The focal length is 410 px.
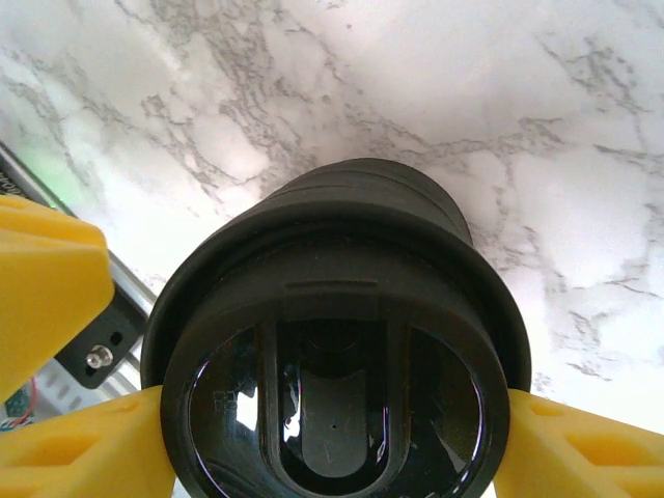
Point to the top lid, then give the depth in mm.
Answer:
(332,311), 69 mm

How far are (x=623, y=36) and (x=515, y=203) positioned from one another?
6.3cm

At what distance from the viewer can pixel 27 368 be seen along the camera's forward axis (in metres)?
0.084

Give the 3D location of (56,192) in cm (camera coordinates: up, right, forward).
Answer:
(3.3, -15.2, 22.3)

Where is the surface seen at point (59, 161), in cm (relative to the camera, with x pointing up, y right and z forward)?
(4.9, -14.5, 21.6)

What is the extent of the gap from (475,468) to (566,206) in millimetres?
112

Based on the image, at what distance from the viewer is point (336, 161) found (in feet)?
0.570

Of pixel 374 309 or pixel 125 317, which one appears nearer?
pixel 374 309

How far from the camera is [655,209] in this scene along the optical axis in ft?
0.479

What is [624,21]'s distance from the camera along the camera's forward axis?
133 mm

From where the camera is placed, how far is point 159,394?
0.086 m

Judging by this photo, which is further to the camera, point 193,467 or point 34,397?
point 34,397

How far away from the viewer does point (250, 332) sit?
7.6 cm

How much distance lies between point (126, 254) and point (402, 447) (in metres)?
0.193

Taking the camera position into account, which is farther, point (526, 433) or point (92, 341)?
point (92, 341)

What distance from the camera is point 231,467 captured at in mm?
84

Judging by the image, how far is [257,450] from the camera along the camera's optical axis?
8.2 cm

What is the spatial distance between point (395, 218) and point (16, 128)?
0.237 m
